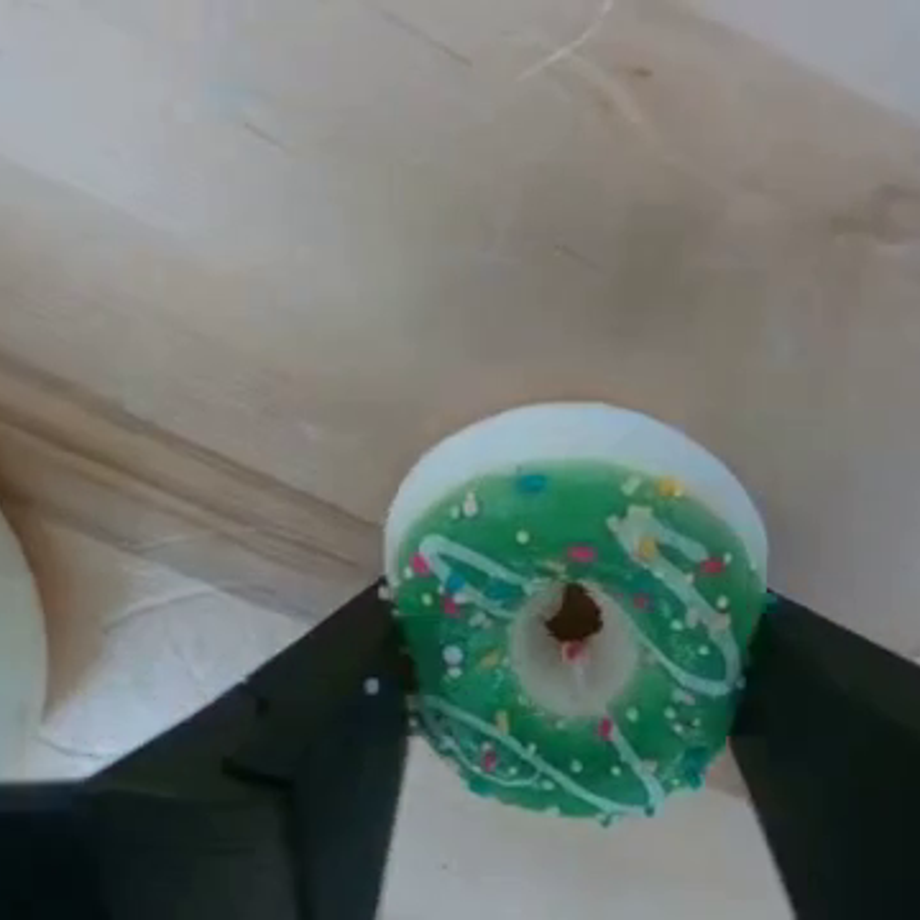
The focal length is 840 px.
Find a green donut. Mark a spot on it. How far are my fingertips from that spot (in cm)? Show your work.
Where the fingertips would meet: at (562, 607), depth ≈ 10.9 cm
Green donut: at (578, 732), depth ≈ 8.8 cm
Forward = object depth − fingertip depth = 8.8 − 10.9 = -2.1 cm
Right of the fingertips ≈ 0.0 cm
Down from the fingertips ≈ 1.0 cm
Straight-line distance = √(forward² + right² + down²) = √((-2.1)² + 0.0² + 1.0²) = 2.3 cm
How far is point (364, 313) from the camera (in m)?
0.09
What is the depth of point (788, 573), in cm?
10.0
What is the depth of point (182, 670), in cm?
11.3
